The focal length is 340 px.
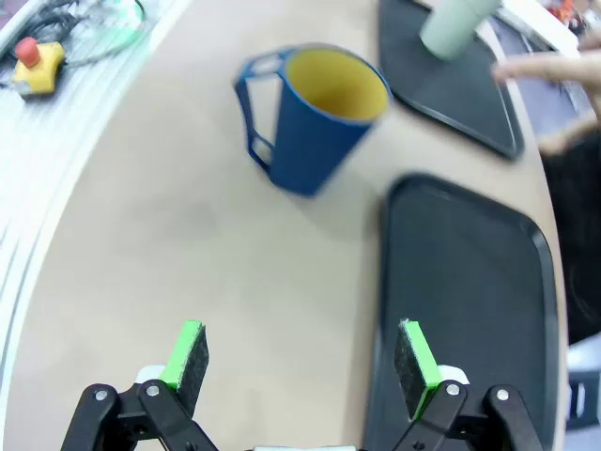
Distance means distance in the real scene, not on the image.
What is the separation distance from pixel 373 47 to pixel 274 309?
393 mm

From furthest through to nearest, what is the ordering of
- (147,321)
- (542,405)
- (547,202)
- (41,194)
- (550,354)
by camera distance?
(547,202) > (41,194) > (550,354) > (542,405) > (147,321)

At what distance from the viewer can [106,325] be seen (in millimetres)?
228

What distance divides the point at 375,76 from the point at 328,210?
13.1 cm

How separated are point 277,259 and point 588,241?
47.4 centimetres

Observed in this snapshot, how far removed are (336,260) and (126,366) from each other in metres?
0.198

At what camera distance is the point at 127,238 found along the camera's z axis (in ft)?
0.844

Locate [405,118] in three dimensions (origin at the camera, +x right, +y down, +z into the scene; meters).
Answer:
(0.130, -0.142, 0.394)

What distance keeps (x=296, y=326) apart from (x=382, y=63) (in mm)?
360

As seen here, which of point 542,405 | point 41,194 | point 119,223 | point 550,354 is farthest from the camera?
point 41,194

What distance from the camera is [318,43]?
407 millimetres

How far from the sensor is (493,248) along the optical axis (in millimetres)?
354

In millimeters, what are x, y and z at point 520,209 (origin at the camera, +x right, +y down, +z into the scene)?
(304, -33, 401)

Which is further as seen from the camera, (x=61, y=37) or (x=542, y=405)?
(x=61, y=37)

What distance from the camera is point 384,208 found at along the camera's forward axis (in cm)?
32.0

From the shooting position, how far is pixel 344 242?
307 mm

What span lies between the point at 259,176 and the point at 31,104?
45.4 cm

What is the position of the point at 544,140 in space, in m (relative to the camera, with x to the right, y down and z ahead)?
(0.501, -0.190, 0.554)

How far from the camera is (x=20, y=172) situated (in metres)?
0.369

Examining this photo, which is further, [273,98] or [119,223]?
[273,98]

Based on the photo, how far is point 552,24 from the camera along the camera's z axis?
1015 millimetres

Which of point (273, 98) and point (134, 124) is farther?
point (273, 98)

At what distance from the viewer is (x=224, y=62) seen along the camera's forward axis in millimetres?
353
